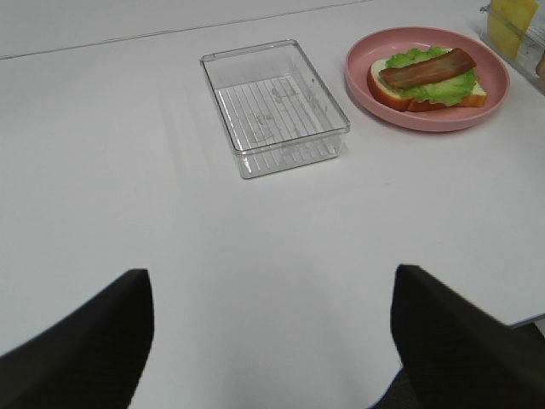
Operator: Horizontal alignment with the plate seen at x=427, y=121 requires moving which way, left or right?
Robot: right
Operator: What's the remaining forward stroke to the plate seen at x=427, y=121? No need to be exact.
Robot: roughly 0.39 m
